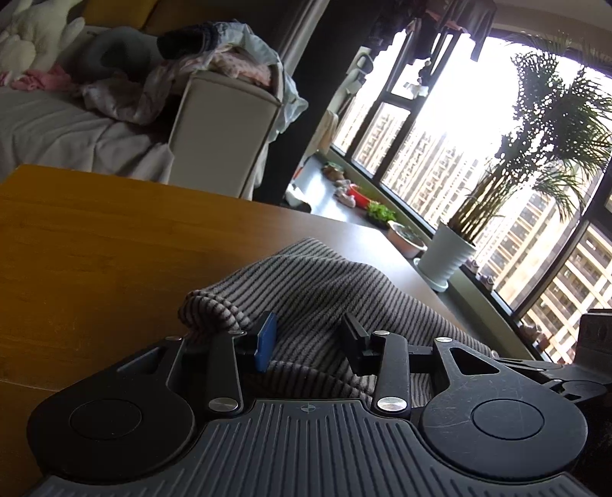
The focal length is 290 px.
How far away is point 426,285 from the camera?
43.1 cm

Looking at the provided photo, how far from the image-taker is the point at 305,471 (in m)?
0.042

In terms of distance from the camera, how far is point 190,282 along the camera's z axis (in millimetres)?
216

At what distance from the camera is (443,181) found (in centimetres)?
232.1

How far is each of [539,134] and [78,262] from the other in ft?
7.168

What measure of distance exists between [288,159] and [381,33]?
1.784m

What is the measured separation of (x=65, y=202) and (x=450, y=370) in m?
0.319

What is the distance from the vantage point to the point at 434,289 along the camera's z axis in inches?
70.86

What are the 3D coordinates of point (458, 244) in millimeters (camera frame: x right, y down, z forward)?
(947, -44, 1611)

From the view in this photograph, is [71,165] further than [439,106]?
No

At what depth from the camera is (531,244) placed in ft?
4.934

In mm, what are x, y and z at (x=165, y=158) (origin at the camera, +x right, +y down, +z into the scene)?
(-337, -225, 603)

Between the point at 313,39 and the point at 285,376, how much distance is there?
1.246 meters

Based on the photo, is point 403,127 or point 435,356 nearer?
point 435,356

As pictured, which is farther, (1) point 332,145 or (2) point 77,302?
(1) point 332,145

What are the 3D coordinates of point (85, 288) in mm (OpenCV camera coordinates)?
(-155, 26, 157)

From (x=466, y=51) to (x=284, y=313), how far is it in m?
3.109

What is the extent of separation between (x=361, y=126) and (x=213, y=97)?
3.136 m

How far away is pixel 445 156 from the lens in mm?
2297

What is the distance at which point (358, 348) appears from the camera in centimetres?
11.0

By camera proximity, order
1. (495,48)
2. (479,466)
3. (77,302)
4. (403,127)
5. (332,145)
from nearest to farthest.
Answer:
(479,466)
(77,302)
(495,48)
(403,127)
(332,145)

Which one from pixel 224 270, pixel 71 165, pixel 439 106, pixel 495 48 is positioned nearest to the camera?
pixel 224 270

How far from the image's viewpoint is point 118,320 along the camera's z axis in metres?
0.155
